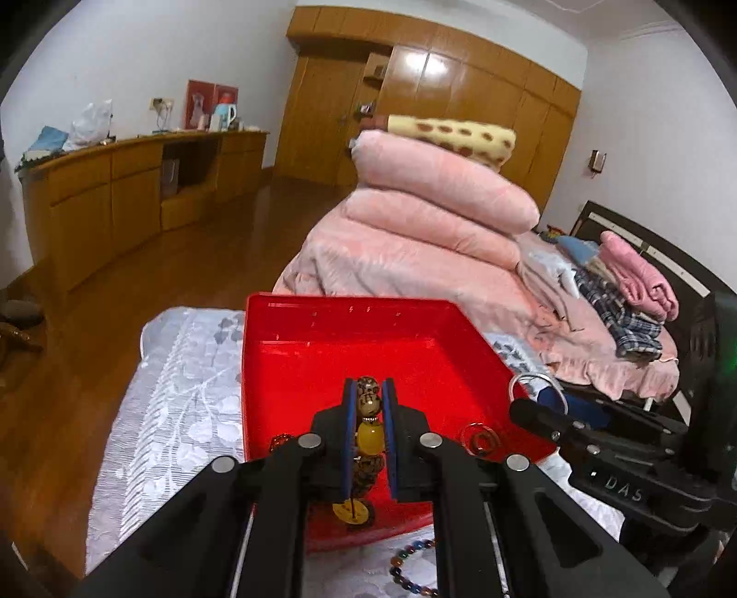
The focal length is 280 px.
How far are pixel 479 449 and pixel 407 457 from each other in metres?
0.224

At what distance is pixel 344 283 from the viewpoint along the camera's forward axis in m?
0.718

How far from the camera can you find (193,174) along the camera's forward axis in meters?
1.638

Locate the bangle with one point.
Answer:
(536,382)

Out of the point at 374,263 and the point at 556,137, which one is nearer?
the point at 374,263

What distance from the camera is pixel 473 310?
0.737 m

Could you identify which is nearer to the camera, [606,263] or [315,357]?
[315,357]

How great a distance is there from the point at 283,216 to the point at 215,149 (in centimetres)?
77.1

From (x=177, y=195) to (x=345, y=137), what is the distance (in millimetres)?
2437

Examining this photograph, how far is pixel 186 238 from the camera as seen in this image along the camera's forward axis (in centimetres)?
141.4

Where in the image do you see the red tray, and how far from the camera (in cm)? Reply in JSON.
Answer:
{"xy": [346, 303], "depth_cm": 30.5}

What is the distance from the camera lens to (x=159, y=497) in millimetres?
133

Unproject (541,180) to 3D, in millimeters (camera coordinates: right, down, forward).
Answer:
(2068, -1603, 2660)

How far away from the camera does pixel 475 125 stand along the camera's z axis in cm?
74.0

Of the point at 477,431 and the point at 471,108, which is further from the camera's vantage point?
the point at 471,108

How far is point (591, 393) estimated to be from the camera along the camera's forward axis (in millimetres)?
784

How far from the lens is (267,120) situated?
2.697 m

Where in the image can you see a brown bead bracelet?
[368, 400]

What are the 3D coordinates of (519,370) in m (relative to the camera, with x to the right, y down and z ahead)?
(0.225, 0.085, 0.376)

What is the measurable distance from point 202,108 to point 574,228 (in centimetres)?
352.8
